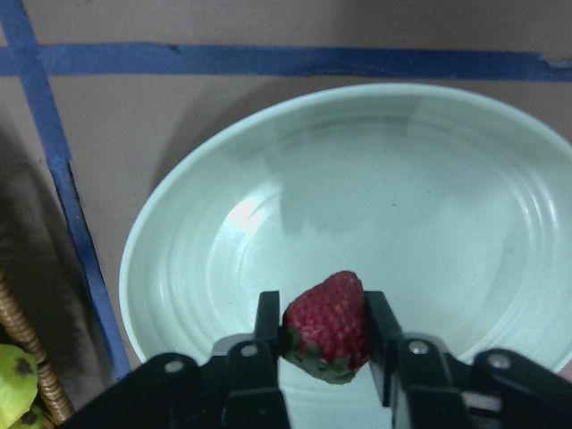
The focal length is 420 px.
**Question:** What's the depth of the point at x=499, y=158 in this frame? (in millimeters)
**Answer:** 147 mm

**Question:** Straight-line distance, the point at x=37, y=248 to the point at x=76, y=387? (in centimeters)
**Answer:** 10 cm

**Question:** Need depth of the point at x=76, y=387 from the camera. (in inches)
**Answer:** 9 in

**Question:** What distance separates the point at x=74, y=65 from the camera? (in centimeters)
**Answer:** 14 cm

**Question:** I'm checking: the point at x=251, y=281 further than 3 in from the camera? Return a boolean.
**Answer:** true

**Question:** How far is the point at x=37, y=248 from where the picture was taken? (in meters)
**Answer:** 0.18 m

